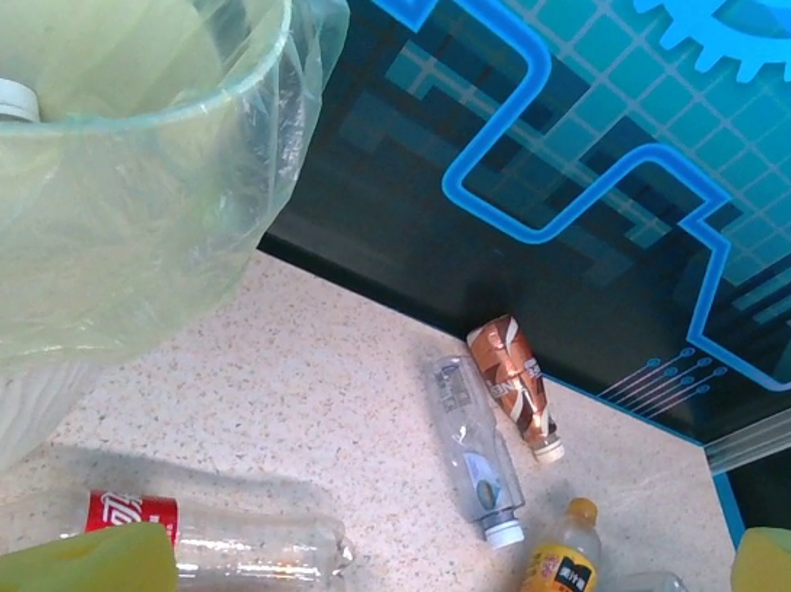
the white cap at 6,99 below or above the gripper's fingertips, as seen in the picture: above
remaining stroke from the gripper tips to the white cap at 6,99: 0.251 meters
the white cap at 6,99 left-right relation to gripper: left
